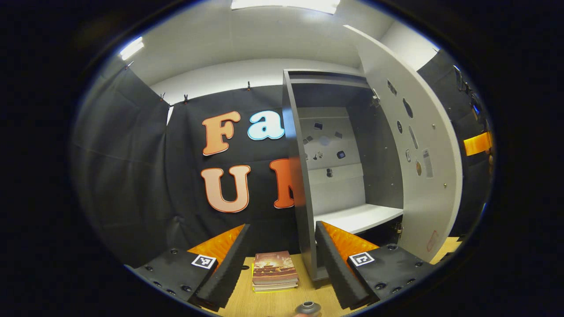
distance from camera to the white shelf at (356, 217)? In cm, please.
Roughly 43.6 cm.

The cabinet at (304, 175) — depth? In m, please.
0.352 m.

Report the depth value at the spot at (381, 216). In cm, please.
35.9 cm or so.

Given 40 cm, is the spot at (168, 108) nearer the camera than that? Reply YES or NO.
NO

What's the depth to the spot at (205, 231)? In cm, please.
71.3 cm, roughly.

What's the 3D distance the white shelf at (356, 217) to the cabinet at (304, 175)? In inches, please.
Best guess: 12.4 in.

